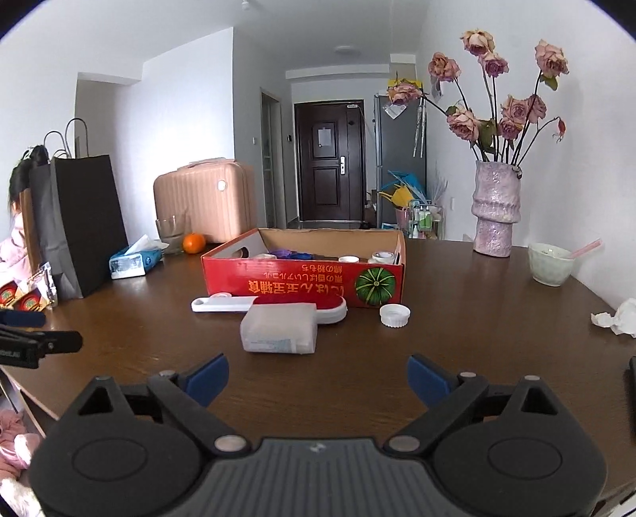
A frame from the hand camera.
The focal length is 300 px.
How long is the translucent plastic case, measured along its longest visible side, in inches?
About 3.5 inches, I think.
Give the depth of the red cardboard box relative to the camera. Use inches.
That's 17.5 inches.
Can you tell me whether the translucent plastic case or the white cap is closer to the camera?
The closer one is the translucent plastic case.
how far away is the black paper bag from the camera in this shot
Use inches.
I'd estimate 19.8 inches.
